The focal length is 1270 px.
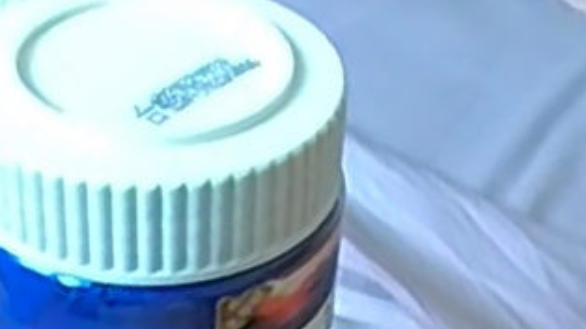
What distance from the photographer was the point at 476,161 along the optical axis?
2.062 feet

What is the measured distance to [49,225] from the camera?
0.182m

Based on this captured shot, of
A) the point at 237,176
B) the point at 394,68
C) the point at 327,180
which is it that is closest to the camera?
the point at 237,176

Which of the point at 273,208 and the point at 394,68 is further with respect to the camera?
the point at 394,68

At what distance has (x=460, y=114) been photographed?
676 mm

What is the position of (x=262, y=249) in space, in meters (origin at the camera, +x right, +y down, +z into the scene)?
(-0.005, 0.013, 0.189)

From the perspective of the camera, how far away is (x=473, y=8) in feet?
2.543

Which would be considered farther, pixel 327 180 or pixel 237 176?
pixel 327 180

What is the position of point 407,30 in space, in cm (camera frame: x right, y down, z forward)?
(6.6, -7.6, 73.3)

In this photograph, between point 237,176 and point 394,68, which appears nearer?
point 237,176

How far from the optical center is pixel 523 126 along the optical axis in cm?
65.6

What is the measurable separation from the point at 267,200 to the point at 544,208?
0.435 metres

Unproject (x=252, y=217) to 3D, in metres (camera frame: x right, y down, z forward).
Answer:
(-0.006, 0.008, 0.184)

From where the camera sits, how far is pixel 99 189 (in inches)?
6.91

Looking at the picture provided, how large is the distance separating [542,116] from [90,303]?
50.3 cm

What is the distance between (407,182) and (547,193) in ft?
0.242

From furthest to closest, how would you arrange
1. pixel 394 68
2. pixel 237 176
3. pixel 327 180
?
pixel 394 68 > pixel 327 180 > pixel 237 176

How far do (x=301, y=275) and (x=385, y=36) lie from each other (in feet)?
1.744

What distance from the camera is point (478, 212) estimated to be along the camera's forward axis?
1.889ft

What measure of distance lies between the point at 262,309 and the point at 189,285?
1.4cm

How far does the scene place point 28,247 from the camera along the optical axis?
0.612ft

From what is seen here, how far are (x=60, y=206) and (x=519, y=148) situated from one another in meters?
0.483

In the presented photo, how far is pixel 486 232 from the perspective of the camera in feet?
1.841
